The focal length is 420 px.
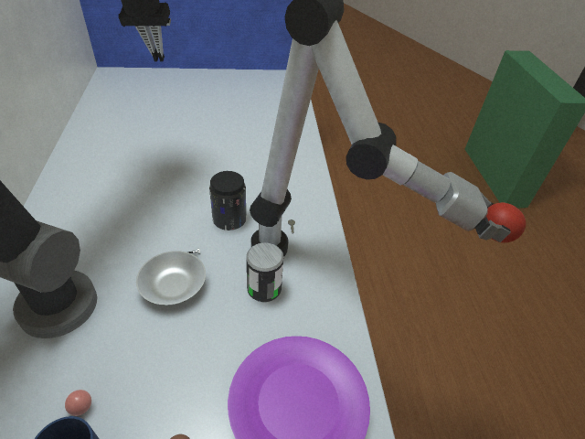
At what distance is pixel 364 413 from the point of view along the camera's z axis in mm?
724

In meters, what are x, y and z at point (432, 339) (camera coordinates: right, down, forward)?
(0.509, 0.436, 1.542)

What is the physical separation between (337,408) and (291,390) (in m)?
0.087

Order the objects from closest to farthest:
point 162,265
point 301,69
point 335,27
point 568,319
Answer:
point 335,27, point 301,69, point 162,265, point 568,319

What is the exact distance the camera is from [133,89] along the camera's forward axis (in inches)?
59.10

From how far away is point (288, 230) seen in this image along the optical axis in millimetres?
1047

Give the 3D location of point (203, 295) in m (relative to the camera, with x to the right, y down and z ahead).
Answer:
(-0.187, 0.160, 0.893)

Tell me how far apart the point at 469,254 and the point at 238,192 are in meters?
1.284

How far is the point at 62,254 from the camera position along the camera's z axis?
73.3 cm

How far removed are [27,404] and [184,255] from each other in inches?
14.96

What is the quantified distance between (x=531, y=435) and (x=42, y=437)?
1.361 metres

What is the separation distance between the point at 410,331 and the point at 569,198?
1283mm

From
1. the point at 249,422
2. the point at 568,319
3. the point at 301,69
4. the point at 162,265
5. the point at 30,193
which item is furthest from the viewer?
the point at 568,319

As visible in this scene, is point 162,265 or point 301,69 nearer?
point 301,69

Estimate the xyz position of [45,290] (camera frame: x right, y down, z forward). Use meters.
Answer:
(-0.417, 0.119, 0.716)

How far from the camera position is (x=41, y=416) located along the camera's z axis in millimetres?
702

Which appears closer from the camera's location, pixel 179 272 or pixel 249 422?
pixel 249 422

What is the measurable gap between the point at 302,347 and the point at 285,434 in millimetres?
158

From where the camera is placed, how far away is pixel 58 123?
4.141ft

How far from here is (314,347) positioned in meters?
0.809

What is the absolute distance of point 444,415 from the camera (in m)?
1.348

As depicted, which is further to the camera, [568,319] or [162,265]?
[568,319]

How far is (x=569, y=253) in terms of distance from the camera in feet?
6.223
